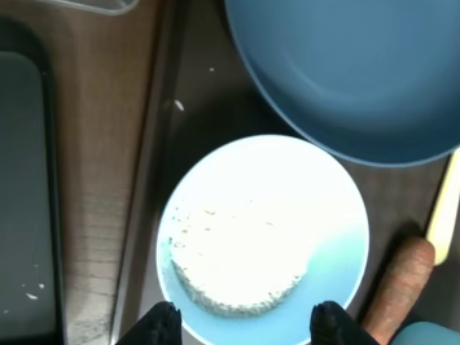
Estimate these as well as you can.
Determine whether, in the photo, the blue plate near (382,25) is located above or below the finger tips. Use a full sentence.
In the photo, the blue plate near (382,25) is above the finger tips.
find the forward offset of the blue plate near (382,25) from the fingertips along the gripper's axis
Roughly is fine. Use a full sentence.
Depth-wise, along the approach, the blue plate near (382,25) lies in front of the fingers by 231 millimeters.
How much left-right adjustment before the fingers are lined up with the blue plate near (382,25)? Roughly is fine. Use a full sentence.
The lateral move that lines the hand up with the blue plate near (382,25) is 95 millimeters to the right.
